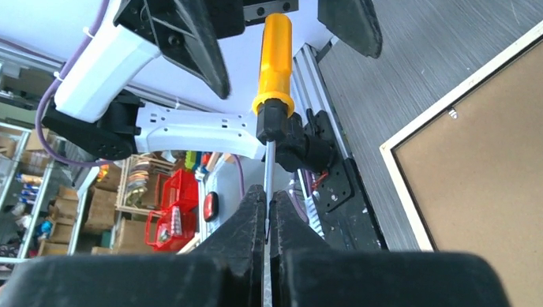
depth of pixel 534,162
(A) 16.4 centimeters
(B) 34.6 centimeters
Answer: B
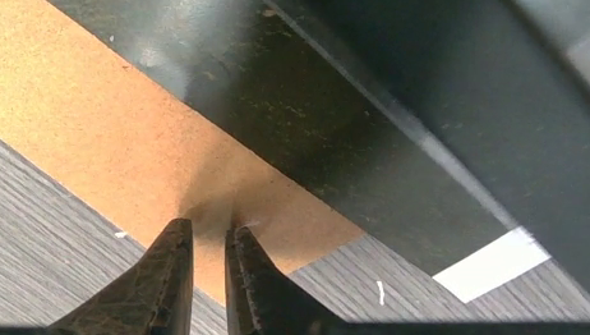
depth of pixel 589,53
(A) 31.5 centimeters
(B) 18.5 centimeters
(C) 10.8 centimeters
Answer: C
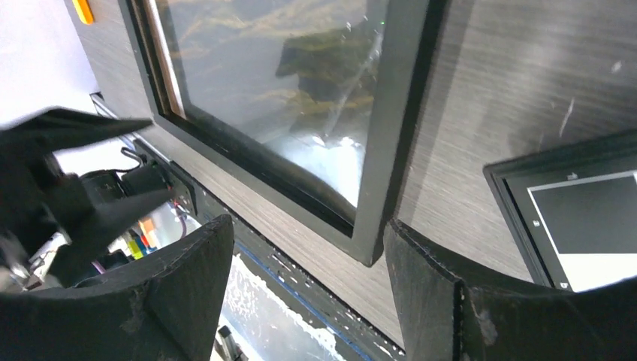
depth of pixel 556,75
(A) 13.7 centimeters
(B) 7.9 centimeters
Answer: A
